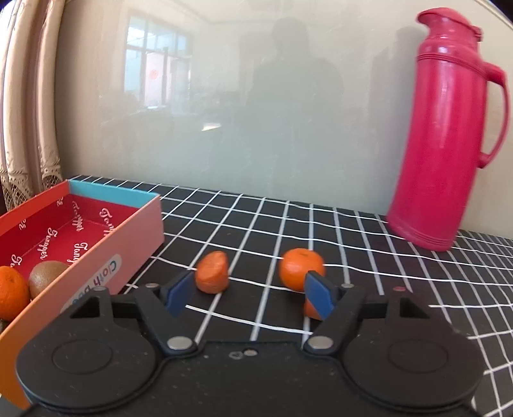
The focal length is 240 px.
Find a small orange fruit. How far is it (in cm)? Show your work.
Position in the image: (298, 261)
Edges: (281, 281), (317, 254)
Size in the image = √((317 − 281)² + (281 − 254)²) = 45 px
True size ≈ 3.9 cm
Depth = focal length × true size ÷ size in the image = 240 × 3.9 ÷ 45 = 20.8 cm
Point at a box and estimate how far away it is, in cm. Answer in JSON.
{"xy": [77, 225], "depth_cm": 26.4}
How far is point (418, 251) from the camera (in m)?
0.276
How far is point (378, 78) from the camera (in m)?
0.307
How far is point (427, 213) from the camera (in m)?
0.274
